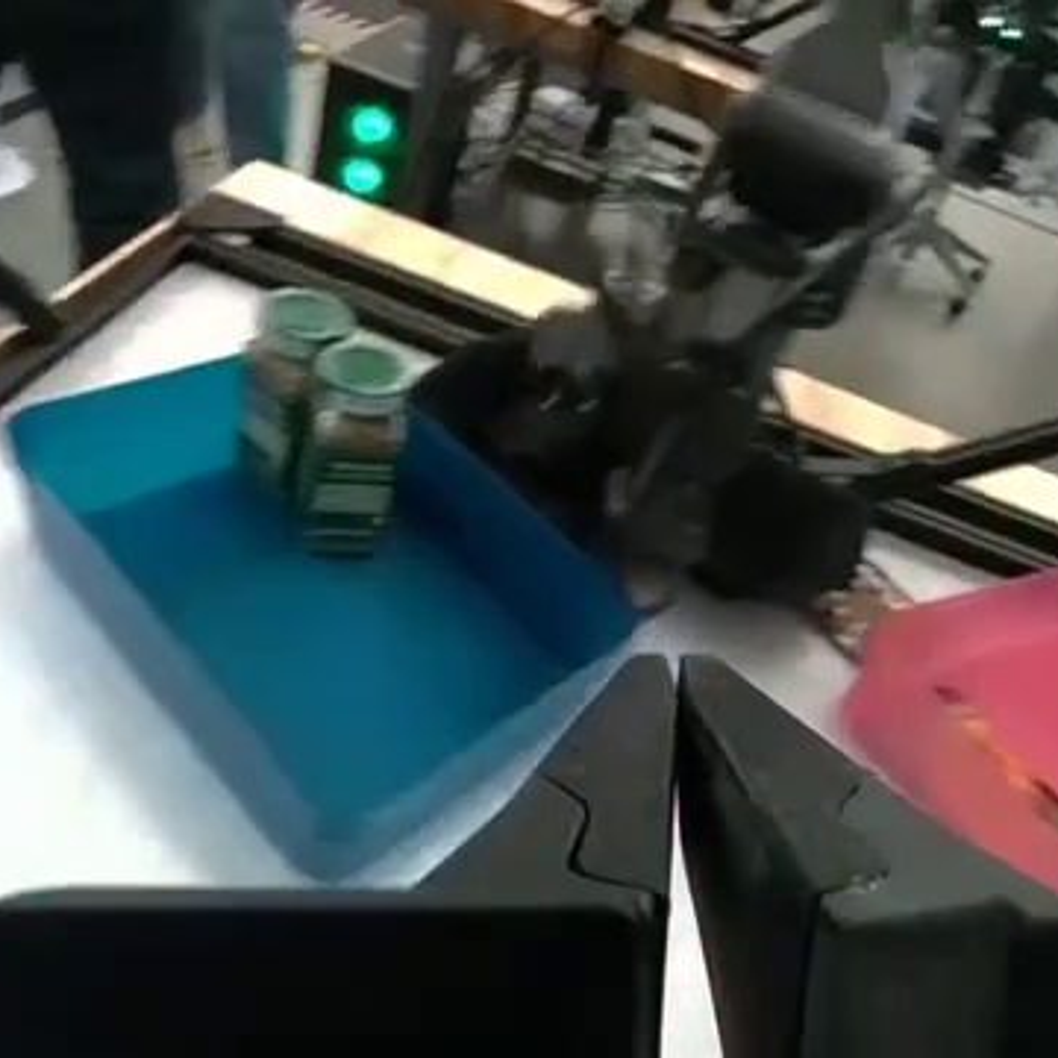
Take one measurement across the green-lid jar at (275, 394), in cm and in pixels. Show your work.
Real size ~ 9.9 cm
Edges: (248, 461), (318, 293)
Apparent size = sqrt((318 - 248)**2 + (461 - 293)**2) = 182 px
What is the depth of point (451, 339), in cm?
67.0
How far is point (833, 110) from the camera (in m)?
0.383
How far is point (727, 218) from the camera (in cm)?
40.5
